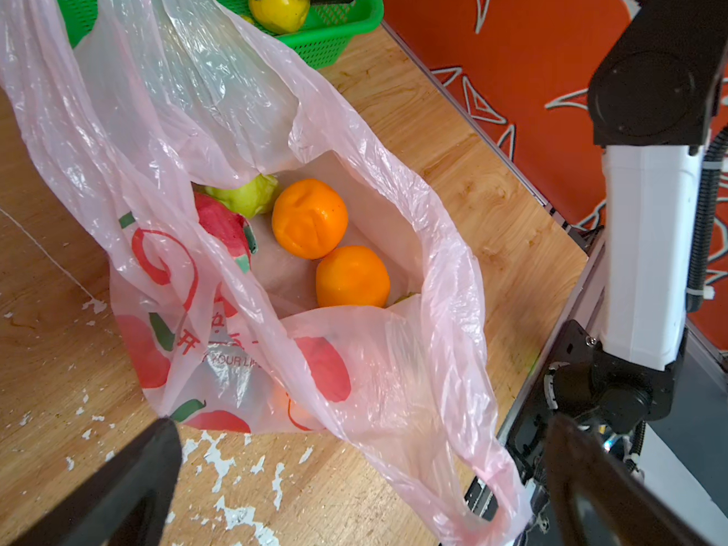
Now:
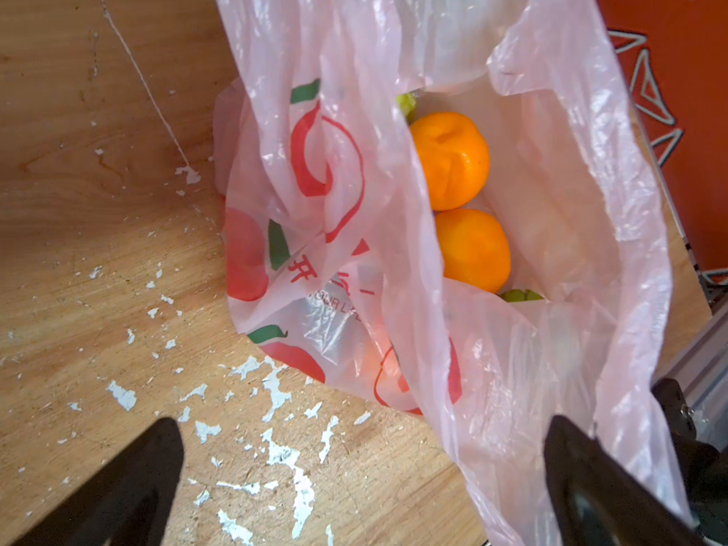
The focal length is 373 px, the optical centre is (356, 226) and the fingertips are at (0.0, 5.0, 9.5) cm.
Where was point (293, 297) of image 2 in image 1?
[192, 366]
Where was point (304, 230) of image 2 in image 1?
[175, 310]
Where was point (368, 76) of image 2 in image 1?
[152, 199]
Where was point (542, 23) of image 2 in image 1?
[311, 110]
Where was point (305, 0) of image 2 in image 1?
[104, 169]
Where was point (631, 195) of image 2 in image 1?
[413, 198]
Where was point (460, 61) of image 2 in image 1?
[276, 148]
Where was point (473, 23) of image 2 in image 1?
[274, 121]
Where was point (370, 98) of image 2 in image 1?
[159, 210]
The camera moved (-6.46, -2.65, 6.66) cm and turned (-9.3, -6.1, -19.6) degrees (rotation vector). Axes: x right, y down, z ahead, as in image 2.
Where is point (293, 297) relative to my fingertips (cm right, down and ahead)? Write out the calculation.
In image 1: (192, 366)
Lens distortion: small
Corrected for the turn = (192, 366) rotated by (9.3, 6.1, 19.6) degrees = (217, 246)
Parallax in x = 217 - 293 = -76 px
Pixels from centre = 217 - 356 = -139 px
Depth = (focal length · move right - pixels from centre · move ahead) / parallax = (373 · (-6.46) - (-139) · 6.66) / (-76) = (-2409.58 - (-925.74)) / (-76) = -1483.84 / (-76) = 19.5 cm
Right of the camera ≈ -3.3 cm
Down from the camera ≈ 3.4 cm
From the fingertips = (right, down, depth) - fingertips = (-3.3, 3.4, 19.5) - (0.0, 5.0, 9.5) = (-3.3, -1.6, 10.0) cm
If I closed now, would that point be between the fingertips? no
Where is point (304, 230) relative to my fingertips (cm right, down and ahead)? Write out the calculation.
In image 1: (175, 310)
Lens distortion: small
Corrected for the turn = (175, 310) rotated by (9.3, 6.1, 19.6) degrees = (216, 192)
Parallax in x = 216 - 304 = -88 px
Pixels from centre = 216 - 356 = -140 px
Depth = (focal length · move right - pixels from centre · move ahead) / parallax = (373 · (-6.46) - (-140) · 6.66) / (-88) = (-2409.58 - (-932.4)) / (-88) = -1477.18 / (-88) = 16.8 cm
Right of the camera = (x - centre x) · depth / focal length = (304 - 356) · 16.8 / 373 = -2.3 cm
Down from the camera = (y - centre y) · depth / focal length = (230 - 226) · 16.8 / 373 = 0.2 cm
From the fingertips = (right, down, depth) - fingertips = (-2.3, 0.2, 16.8) - (0.0, 5.0, 9.5) = (-2.3, -4.8, 7.3) cm
If I closed now, would that point be between the fingertips? no
